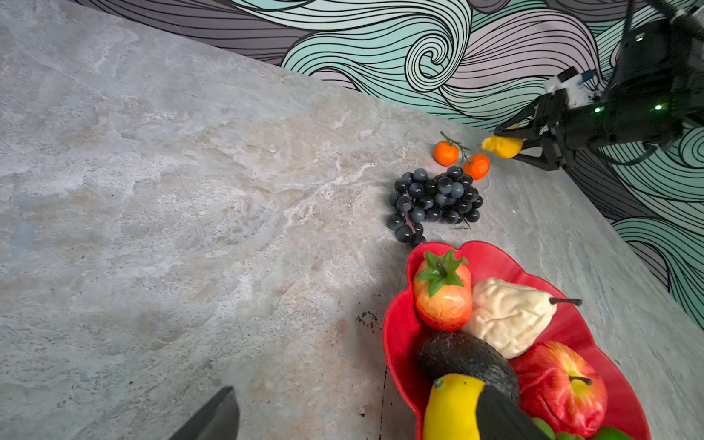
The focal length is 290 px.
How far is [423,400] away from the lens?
198 millimetres

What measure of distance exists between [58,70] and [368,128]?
378 millimetres

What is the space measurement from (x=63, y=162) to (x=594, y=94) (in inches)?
24.77

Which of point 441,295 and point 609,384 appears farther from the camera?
point 609,384

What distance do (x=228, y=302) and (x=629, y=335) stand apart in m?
0.54

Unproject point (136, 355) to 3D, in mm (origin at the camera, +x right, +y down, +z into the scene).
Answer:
(-142, 84, 189)

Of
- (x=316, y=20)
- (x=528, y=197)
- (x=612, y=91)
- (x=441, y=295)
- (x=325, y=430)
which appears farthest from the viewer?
(x=528, y=197)

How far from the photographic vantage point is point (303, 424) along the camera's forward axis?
0.646 feet

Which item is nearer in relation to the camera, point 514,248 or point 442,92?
point 514,248

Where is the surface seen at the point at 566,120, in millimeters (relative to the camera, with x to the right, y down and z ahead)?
(307, -132, 408)

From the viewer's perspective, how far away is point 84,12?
394mm

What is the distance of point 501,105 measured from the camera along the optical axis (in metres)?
0.68

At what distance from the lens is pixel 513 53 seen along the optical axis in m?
0.59

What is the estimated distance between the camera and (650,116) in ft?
1.11

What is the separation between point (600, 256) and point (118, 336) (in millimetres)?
689

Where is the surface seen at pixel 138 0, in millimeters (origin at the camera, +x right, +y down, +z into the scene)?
(-303, -291, 424)

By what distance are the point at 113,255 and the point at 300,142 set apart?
0.24 m

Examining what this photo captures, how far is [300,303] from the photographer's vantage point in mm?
251

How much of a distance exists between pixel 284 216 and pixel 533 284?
0.917 ft

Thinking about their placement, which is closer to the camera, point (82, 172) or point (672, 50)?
point (82, 172)

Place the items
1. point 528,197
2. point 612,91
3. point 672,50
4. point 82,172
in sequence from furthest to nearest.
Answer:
point 528,197 > point 612,91 > point 672,50 > point 82,172

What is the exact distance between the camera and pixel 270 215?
11.79 inches

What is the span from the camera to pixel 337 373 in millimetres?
225
